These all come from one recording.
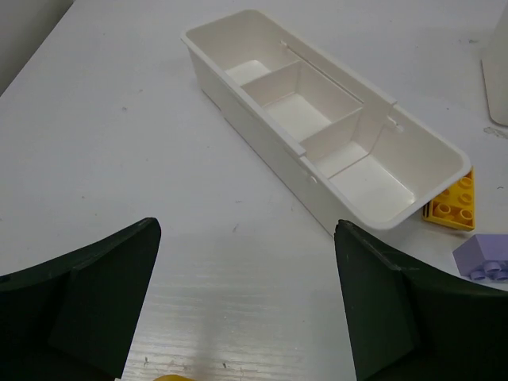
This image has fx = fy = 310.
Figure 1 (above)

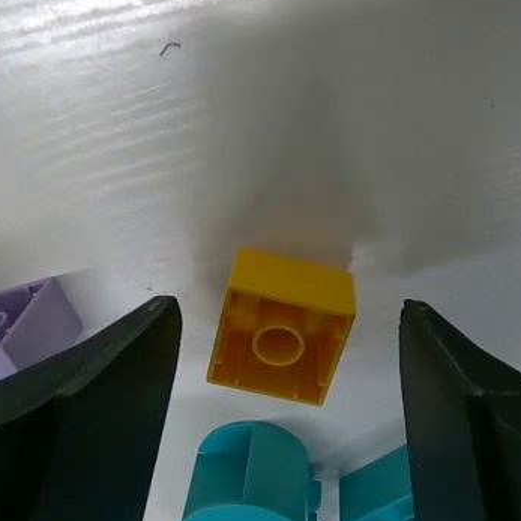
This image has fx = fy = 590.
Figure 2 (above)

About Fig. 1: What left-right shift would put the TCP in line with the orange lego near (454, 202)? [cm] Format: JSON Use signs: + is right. {"right_cm": 16.2}
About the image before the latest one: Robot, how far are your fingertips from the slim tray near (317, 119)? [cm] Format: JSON {"answer_cm": 20.5}
